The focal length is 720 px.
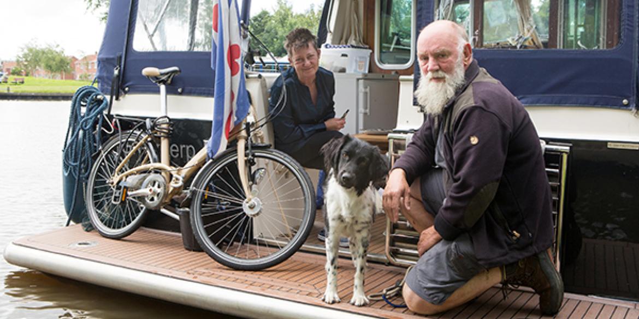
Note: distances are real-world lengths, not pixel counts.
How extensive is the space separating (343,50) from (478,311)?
3.39 meters

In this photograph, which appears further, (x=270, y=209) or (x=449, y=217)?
(x=270, y=209)

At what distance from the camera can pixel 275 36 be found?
17.1m

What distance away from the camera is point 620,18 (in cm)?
353

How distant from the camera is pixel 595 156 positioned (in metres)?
3.65

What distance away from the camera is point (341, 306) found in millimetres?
3479

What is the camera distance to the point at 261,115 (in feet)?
15.3

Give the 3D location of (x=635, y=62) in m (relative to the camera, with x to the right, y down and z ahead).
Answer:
(1.55, -0.47, 3.51)

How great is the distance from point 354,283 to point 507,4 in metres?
1.68

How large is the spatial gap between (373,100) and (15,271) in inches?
119

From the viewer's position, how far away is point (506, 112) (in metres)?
3.10

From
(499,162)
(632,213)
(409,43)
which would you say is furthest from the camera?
(409,43)

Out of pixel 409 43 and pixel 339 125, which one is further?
pixel 409 43

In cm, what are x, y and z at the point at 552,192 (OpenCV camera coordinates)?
(115, 16, 354)

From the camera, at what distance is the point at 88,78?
52.2 metres

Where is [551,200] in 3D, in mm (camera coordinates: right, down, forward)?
(1070, 189, 3299)

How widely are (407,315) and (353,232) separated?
498 millimetres

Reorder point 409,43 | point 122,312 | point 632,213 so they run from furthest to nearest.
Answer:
point 409,43, point 122,312, point 632,213

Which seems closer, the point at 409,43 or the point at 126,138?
the point at 126,138

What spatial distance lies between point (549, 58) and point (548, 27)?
0.17 meters

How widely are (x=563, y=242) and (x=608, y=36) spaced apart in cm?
107

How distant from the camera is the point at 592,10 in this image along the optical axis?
141 inches

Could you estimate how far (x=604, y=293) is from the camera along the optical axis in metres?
3.72
